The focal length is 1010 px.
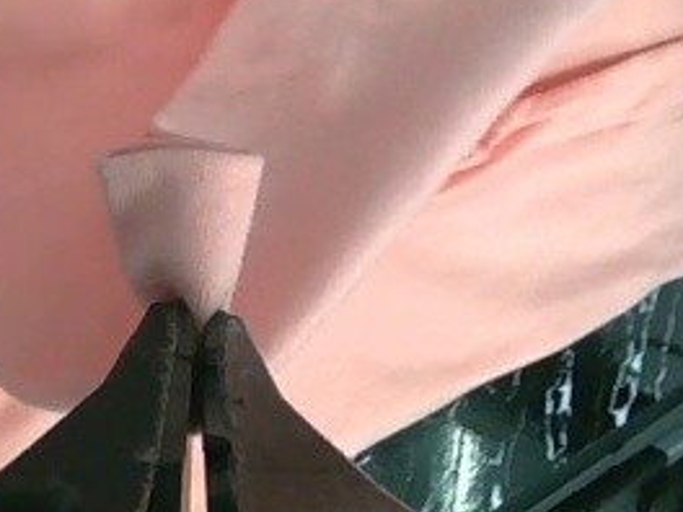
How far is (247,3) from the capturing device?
0.23 m

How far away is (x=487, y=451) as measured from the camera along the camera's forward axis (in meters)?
0.44

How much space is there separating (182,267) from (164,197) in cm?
1.1

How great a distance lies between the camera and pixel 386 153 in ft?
0.75

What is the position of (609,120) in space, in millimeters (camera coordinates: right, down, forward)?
(105, -55, 415)

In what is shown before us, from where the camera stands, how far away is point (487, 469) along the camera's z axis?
44.3 cm

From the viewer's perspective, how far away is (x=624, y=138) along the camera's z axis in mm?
430

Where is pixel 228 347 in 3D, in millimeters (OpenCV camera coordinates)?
(-14, 11, 120)

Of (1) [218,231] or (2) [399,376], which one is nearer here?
(1) [218,231]

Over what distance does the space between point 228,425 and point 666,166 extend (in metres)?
0.40

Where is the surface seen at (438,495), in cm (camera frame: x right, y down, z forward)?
(3.8, 9.6, 42.0)

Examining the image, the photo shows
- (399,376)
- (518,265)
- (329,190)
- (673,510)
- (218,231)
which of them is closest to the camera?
(218,231)

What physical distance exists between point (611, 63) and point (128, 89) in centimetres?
24.4

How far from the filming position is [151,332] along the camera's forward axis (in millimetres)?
124

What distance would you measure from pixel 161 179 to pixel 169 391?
0.04 metres

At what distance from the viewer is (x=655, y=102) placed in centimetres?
43.9

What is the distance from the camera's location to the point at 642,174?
1.477ft

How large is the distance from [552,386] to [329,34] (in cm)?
26.7

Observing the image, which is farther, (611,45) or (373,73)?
(611,45)

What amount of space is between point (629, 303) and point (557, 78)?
0.448 ft

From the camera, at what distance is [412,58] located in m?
0.24

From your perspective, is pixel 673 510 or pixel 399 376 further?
pixel 673 510

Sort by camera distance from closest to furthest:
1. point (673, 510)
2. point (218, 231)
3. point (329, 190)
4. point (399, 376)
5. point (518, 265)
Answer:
point (218, 231) < point (329, 190) < point (399, 376) < point (518, 265) < point (673, 510)
